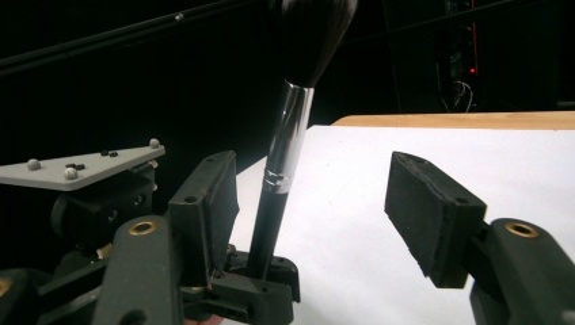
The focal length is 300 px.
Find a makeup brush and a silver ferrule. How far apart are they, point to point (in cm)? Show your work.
Makeup brush: at (316, 19), depth ≈ 7.6 cm
Silver ferrule: at (296, 98), depth ≈ 11.0 cm
Difference across the image ≈ 1.4 cm
Depth difference = 11.0 - 7.6 = 3.4 cm
Distance = √(difference across the image² + depth difference²) = √(1.4² + 3.4²) = 3.7 cm
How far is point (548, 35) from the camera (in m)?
1.248
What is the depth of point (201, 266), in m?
0.071
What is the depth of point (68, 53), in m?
0.854
